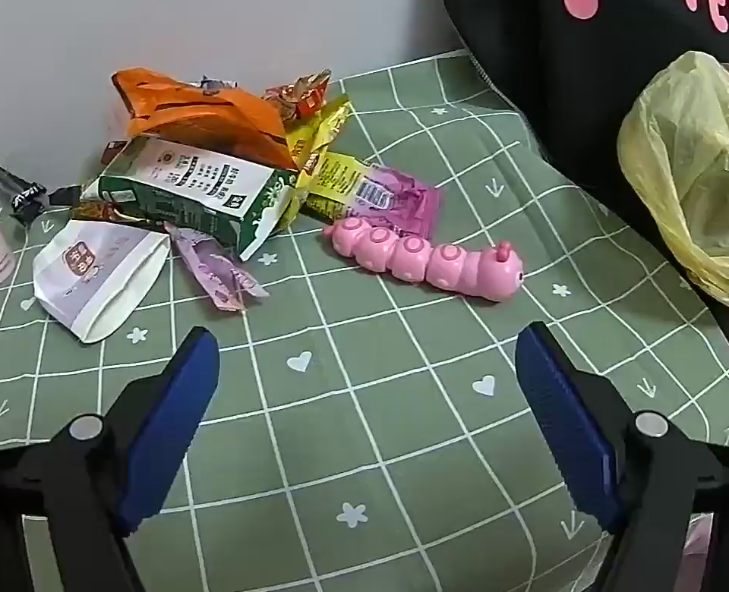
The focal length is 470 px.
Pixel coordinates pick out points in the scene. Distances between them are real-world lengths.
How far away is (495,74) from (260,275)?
0.271m

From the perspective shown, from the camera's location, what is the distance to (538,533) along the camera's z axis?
0.193 meters

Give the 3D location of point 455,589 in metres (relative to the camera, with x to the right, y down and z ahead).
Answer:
(0.040, 0.134, 0.178)

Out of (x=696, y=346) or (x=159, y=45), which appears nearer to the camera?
(x=696, y=346)

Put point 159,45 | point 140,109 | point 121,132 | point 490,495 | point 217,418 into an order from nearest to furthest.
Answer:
point 490,495 → point 217,418 → point 140,109 → point 159,45 → point 121,132

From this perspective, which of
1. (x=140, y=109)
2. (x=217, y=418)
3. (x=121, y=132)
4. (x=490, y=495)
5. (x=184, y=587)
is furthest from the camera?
(x=121, y=132)

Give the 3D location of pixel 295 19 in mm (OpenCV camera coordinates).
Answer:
(-63, -243, 359)

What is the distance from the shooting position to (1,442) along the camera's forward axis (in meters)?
0.206

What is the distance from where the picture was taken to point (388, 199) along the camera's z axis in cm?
36.5

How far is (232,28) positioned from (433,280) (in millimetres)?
275

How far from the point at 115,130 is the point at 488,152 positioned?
1.091 feet

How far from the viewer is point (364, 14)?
1.238 feet

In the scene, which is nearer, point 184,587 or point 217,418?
point 184,587

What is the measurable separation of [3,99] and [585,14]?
533 millimetres

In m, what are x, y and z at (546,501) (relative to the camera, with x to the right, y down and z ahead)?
(0.088, 0.105, 0.204)

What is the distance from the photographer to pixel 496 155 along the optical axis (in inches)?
13.81

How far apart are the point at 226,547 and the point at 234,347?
0.409 ft

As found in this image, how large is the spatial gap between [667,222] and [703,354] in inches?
3.90

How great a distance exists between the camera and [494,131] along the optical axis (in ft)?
1.172

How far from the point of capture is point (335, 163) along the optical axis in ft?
1.216

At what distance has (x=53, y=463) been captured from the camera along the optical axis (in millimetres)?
64

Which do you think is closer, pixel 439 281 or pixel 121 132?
pixel 439 281

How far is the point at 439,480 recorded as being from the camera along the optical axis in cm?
21.7
